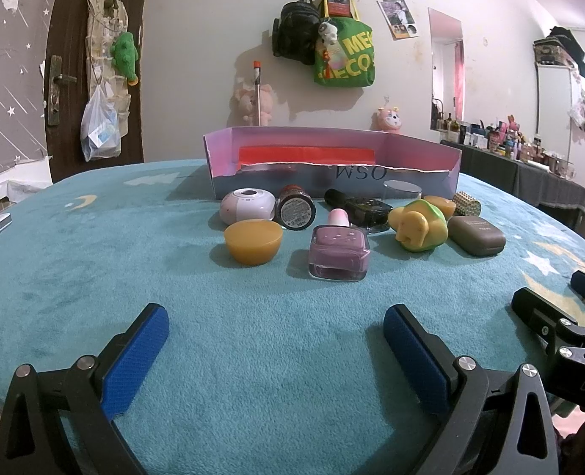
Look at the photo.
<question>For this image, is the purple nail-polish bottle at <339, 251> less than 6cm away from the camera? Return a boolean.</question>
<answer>false</answer>
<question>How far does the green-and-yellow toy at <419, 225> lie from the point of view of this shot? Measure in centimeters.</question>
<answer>Roughly 15.9cm.</answer>
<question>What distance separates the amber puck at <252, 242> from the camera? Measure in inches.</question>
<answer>Estimated at 6.0in.</answer>
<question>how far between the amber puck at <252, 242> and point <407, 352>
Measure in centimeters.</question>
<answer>Roughly 10.3cm.</answer>
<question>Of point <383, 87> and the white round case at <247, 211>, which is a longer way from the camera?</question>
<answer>Point <383, 87>.</answer>
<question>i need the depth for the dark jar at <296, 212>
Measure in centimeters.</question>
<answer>Roughly 20.1cm from the viewpoint.</answer>
